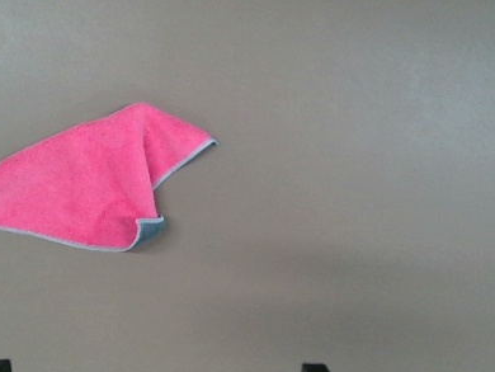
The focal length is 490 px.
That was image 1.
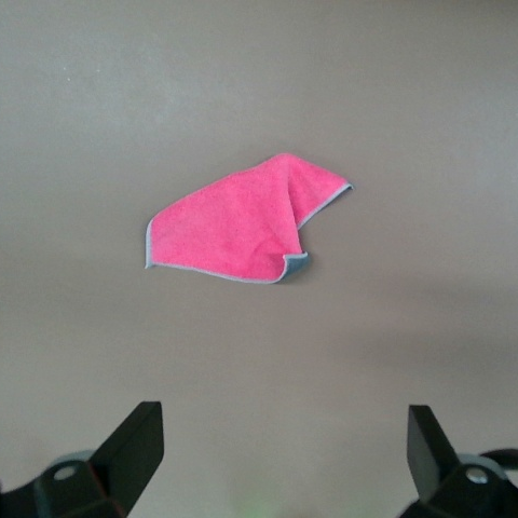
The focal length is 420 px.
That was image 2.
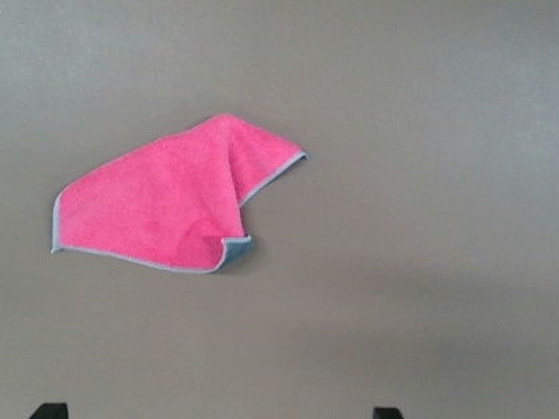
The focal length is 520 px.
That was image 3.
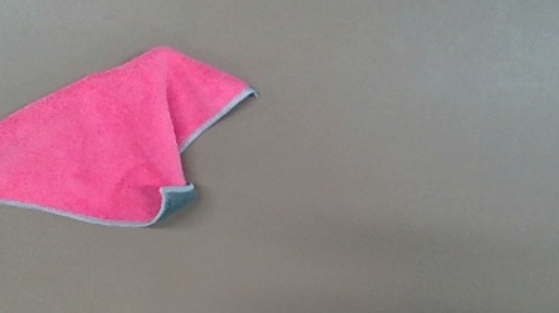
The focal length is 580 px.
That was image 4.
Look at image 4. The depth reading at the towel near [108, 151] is 55.8cm.
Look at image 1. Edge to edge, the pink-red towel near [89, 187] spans 15.2cm.
